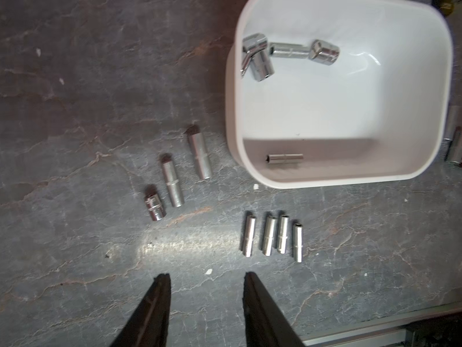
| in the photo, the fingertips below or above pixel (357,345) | above |
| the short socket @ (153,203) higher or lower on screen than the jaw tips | higher |
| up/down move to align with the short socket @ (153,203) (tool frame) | down 3.3 cm |
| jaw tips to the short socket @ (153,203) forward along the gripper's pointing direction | 10.8 cm |
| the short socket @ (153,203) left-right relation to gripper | left |
